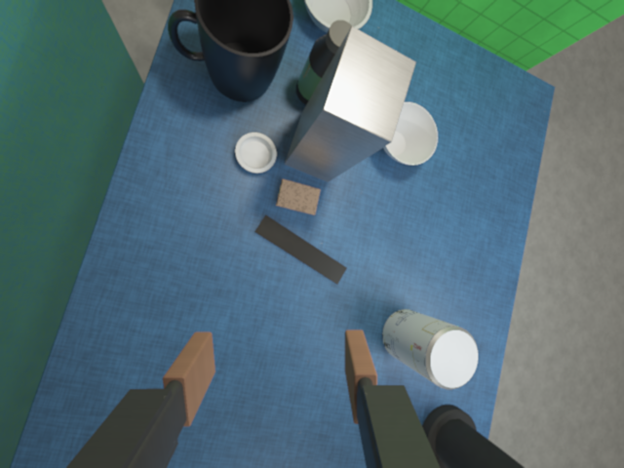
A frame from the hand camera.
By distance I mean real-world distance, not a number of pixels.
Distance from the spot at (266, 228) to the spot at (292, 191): 2.5 inches
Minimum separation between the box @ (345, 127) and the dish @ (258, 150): 0.6 inches
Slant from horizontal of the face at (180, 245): 0 deg
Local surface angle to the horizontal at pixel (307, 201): 0 deg
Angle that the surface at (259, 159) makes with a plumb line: 90 deg
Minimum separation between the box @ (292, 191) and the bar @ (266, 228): 0.7 inches
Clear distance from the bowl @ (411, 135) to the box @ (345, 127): 1.5 inches
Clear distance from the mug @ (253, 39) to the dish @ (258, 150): 1.7 inches
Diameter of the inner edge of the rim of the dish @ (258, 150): 1.7 inches
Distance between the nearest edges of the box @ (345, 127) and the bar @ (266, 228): 3.0 inches
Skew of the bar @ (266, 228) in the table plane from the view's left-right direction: 32 deg
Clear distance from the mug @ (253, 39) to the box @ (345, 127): 1.9 inches
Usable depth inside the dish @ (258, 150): 0.4 inches
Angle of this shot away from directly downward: 16 deg
